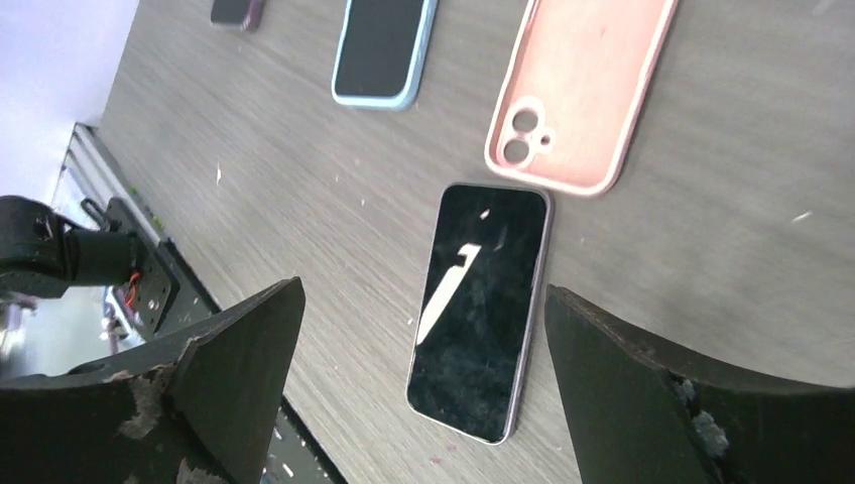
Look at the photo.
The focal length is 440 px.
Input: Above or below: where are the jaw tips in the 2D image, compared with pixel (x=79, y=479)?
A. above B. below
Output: A
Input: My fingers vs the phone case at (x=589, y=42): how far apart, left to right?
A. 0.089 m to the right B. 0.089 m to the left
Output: A
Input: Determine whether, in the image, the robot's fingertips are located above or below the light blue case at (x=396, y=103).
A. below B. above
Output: A
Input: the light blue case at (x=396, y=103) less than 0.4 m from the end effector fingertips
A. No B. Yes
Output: B
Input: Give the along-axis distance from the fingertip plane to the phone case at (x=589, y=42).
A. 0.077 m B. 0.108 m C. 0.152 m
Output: C
